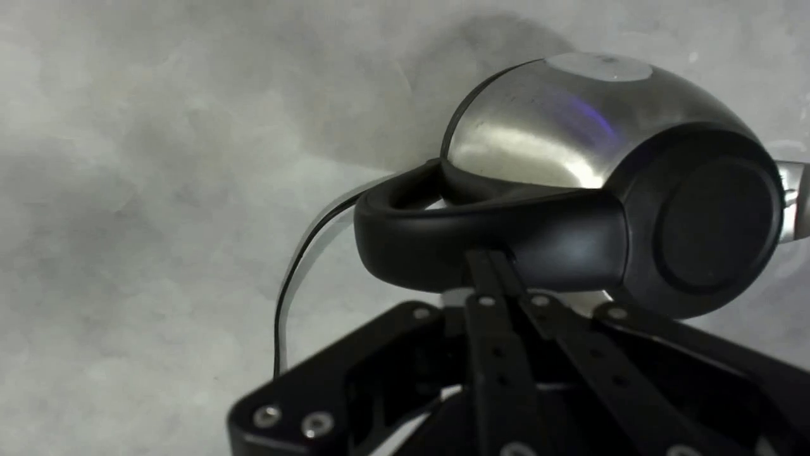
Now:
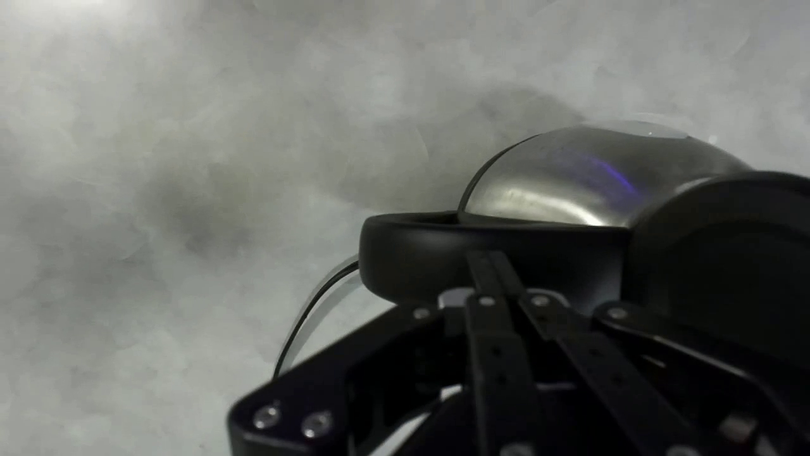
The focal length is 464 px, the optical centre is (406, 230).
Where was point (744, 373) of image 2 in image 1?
on the gripper
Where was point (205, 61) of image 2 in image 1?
out of view
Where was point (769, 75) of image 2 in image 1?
out of view
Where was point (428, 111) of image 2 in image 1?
[408, 42]
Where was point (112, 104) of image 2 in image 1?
[76, 52]
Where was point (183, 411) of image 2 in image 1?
[194, 349]
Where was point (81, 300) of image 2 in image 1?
[79, 254]
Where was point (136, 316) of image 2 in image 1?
[136, 266]
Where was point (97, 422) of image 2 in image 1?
[115, 365]
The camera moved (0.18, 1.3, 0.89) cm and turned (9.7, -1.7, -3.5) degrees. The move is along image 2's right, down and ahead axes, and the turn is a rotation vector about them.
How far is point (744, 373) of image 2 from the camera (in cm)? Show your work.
Match in image 1: it moves with the camera, so can't triangulate
Estimated depth: about 9.7 cm
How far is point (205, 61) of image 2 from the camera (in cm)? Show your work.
Match in image 1: out of view, so can't triangulate
Estimated depth: about 38.4 cm
